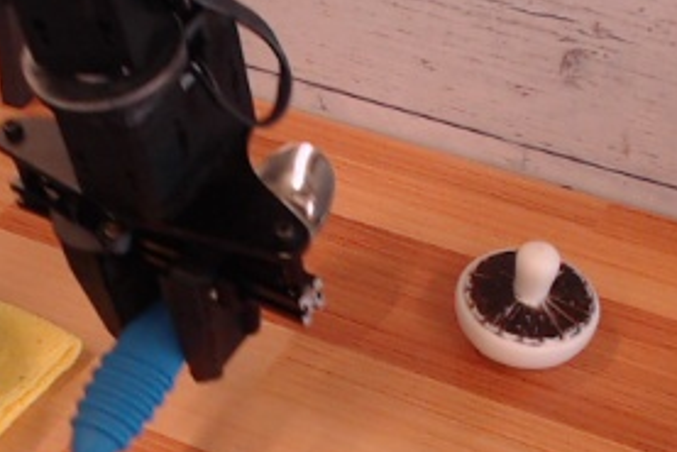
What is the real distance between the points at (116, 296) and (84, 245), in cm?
2.4
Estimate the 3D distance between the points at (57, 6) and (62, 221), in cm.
8.6
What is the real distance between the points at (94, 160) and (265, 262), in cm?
5.3
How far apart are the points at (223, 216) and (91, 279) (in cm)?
6.0
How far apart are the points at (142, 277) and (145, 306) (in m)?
0.01
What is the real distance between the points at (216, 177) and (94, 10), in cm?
6.8
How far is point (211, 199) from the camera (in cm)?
38.8
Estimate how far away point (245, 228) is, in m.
0.38
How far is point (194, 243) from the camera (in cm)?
39.5
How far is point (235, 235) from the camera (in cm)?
37.9
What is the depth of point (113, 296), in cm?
43.0
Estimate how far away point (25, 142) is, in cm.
41.0
